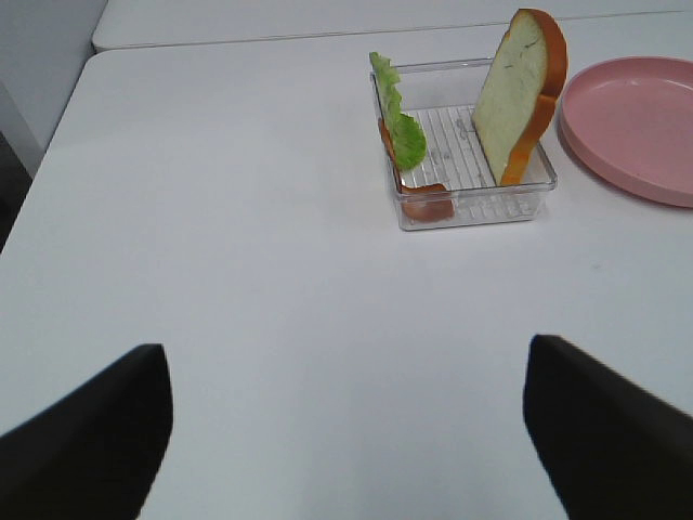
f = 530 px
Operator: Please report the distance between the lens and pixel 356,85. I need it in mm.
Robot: 618 mm
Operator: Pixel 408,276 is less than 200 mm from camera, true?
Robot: no
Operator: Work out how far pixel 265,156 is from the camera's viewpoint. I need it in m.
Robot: 0.54 m
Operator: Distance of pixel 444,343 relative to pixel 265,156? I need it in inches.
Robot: 10 in
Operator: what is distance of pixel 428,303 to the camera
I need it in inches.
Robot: 17 in
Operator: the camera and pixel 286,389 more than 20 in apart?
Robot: no
